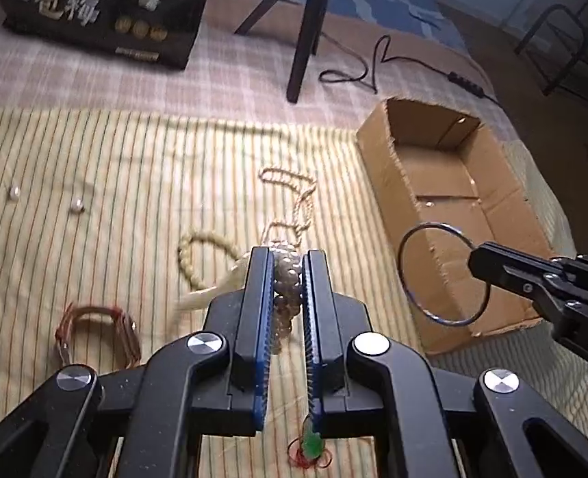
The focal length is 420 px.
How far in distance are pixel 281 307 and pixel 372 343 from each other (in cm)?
5.0

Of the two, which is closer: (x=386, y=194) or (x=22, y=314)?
(x=22, y=314)

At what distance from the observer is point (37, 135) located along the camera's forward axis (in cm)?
31.1

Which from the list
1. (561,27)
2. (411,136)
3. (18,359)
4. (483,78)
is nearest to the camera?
(18,359)

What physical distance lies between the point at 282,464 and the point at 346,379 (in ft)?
0.77

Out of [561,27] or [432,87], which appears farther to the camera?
[561,27]

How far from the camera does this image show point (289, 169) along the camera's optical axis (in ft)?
1.32

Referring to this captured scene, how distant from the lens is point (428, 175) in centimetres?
46.9

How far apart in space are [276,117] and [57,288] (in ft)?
0.92

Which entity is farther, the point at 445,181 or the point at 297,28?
the point at 297,28

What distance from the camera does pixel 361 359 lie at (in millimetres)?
81

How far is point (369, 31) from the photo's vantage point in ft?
2.00

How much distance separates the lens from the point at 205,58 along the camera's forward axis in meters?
0.44

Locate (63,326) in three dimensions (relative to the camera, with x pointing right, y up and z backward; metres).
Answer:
(-0.148, -0.064, -0.244)

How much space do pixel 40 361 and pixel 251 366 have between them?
23.6 centimetres

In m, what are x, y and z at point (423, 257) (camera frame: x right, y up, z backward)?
(0.108, -0.018, -0.344)

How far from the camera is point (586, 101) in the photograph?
1.90 meters

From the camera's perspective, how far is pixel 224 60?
1.484 ft

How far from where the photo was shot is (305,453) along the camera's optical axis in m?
0.28

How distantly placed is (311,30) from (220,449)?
0.41 metres

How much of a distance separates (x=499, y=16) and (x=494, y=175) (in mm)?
1993

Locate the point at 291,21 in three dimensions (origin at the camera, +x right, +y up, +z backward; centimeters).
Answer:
(-0.2, 30.8, -54.6)

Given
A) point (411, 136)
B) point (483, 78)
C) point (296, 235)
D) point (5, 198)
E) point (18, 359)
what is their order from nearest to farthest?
1. point (18, 359)
2. point (5, 198)
3. point (296, 235)
4. point (411, 136)
5. point (483, 78)
